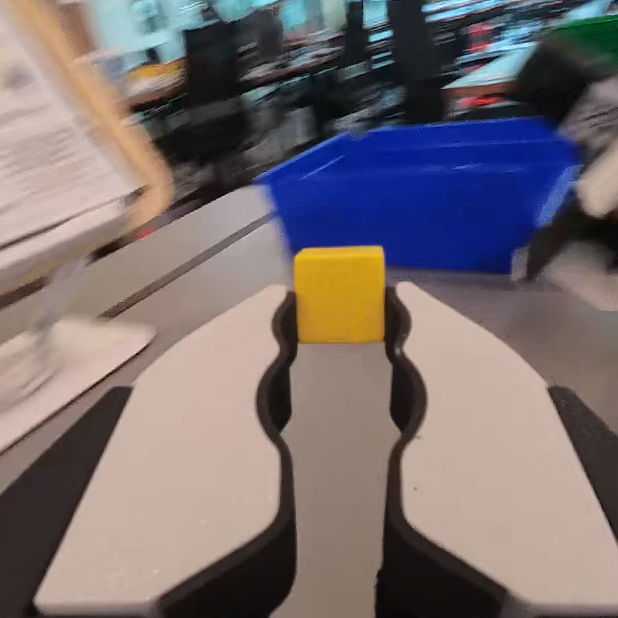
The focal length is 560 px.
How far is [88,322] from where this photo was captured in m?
0.600

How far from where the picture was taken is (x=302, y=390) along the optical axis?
16.54 inches

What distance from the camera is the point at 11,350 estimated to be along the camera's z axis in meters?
0.572

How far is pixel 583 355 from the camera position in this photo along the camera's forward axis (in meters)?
0.389

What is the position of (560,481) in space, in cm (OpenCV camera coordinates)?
(3.5, 2.4, 7.3)

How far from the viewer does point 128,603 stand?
62 mm

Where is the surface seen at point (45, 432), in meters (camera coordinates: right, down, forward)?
(-0.199, 0.097, 0.441)

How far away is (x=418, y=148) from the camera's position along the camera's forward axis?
715 mm

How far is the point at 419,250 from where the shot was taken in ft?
1.821

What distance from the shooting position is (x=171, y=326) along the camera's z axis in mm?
567

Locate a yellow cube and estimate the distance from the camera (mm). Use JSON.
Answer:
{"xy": [339, 295], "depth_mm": 127}
